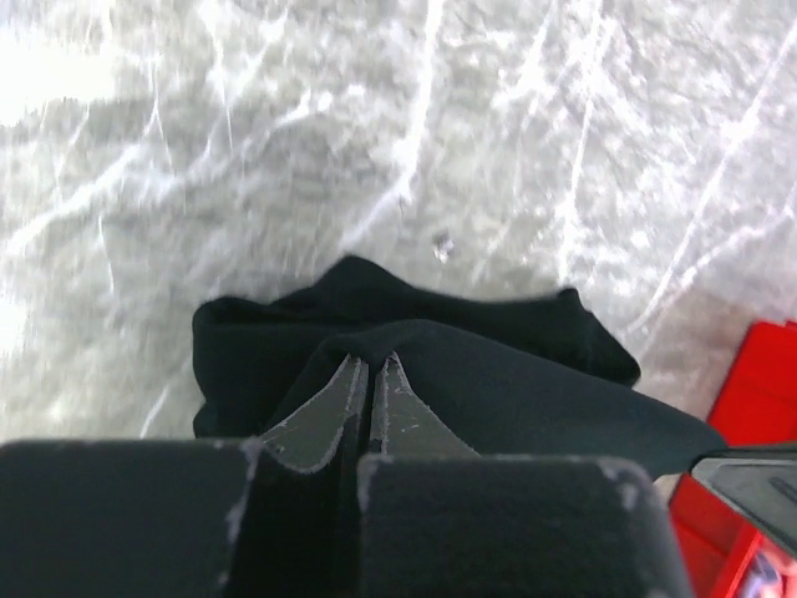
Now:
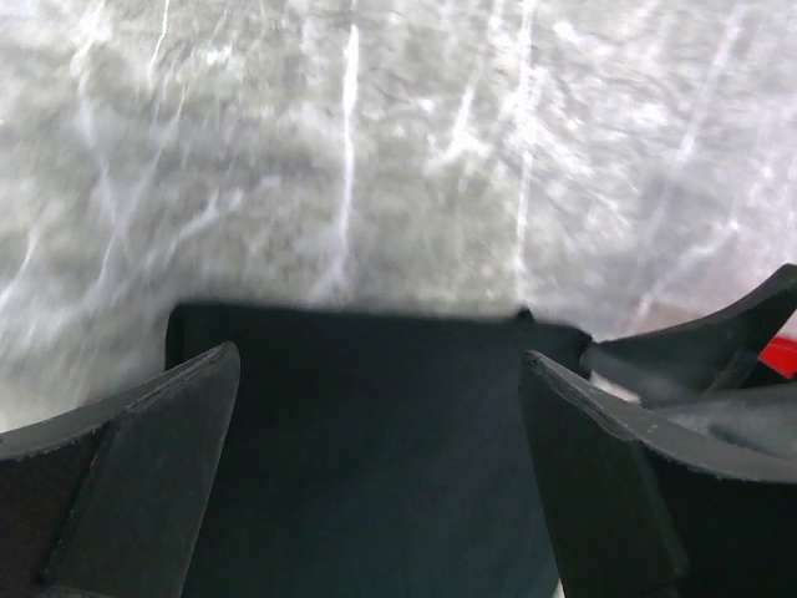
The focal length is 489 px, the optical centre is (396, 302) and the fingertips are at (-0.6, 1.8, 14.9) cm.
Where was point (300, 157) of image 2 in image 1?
[384, 71]
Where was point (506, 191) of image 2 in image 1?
[565, 136]
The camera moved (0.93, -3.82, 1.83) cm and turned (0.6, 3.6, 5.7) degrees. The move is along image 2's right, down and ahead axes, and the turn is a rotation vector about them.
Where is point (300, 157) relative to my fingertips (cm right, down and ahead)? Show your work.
Same point in image 1: (384, 71)
Lens distortion: small
With the camera's turn undone = (384, 71) rotated by (-0.6, -3.6, -5.7) degrees = (331, 80)
Disparity in y = 80 - 157 = -77 px
Pixels from centre = 80 - 302 = -222 px
Depth = (focal length * move down - pixels from centre * move ahead) / disparity = (489 * (-3.82) - (-222) * 1.83) / (-77) = (-1867.98 - (-406.26)) / (-77) = -1461.72 / (-77) = 19.0 cm
Right of the camera = (x - centre x) * depth / focal length = (300 - 396) * 19.0 / 489 = -3.7 cm
Down from the camera = (y - centre y) * depth / focal length = (157 - 302) * 19.0 / 489 = -5.6 cm
Offset = (right, down, depth) - fingertips = (-3.7, -5.6, 19.0) - (-0.6, 1.8, 14.9) = (-3.1, -7.4, 4.1) cm
Between the fingers? no
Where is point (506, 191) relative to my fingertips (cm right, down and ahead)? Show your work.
Same point in image 1: (565, 136)
Lens distortion: small
With the camera's turn undone = (565, 136) rotated by (-0.6, -3.6, -5.7) degrees = (514, 131)
Disparity in y = 131 - 191 = -60 px
Pixels from centre = 131 - 302 = -171 px
Depth = (focal length * move down - pixels from centre * move ahead) / disparity = (489 * (-3.82) - (-171) * 1.83) / (-60) = (-1867.98 - (-312.93)) / (-60) = -1555.05 / (-60) = 25.9 cm
Right of the camera = (x - centre x) * depth / focal length = (506 - 396) * 25.9 / 489 = 5.8 cm
Down from the camera = (y - centre y) * depth / focal length = (191 - 302) * 25.9 / 489 = -5.9 cm
Offset = (right, down, depth) - fingertips = (5.8, -5.9, 25.9) - (-0.6, 1.8, 14.9) = (6.4, -7.7, 11.0) cm
Between the fingers? no
